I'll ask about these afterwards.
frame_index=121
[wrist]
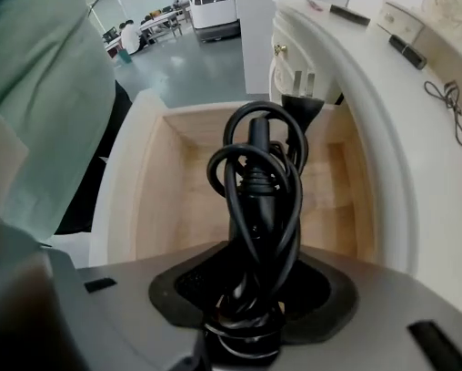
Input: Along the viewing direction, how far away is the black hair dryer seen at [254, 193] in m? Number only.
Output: 0.09
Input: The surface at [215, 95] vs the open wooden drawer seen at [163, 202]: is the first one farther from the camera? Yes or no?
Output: yes
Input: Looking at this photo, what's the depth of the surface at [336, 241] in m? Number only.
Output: 0.14
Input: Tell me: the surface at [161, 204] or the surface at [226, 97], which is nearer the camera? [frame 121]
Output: surface at [161, 204]
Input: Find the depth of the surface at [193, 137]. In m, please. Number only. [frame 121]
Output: 0.19
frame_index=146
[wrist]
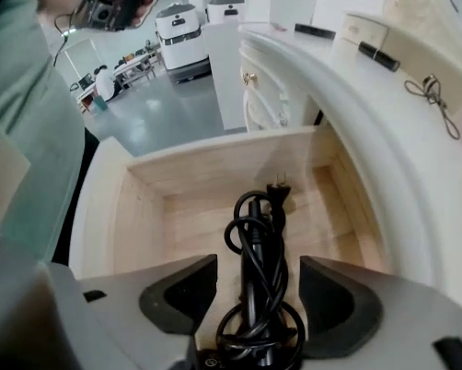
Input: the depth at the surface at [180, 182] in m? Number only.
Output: 0.17
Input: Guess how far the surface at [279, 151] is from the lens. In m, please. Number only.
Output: 0.14
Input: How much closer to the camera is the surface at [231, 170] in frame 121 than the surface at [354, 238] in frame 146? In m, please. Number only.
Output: 0.03
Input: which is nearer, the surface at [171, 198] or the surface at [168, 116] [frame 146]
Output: surface at [171, 198]
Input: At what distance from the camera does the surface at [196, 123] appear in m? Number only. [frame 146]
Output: 1.30
